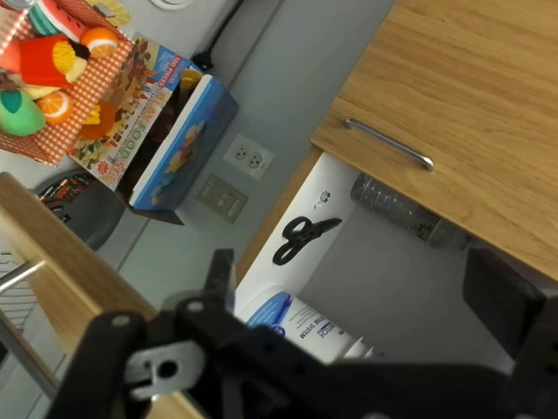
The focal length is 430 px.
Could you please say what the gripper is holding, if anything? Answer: Nothing that can be seen.
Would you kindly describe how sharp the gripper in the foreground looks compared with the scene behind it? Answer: The gripper is blurrier than the background.
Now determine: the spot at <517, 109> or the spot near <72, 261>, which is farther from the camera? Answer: the spot at <517, 109>
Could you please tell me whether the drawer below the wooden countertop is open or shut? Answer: The drawer is open.
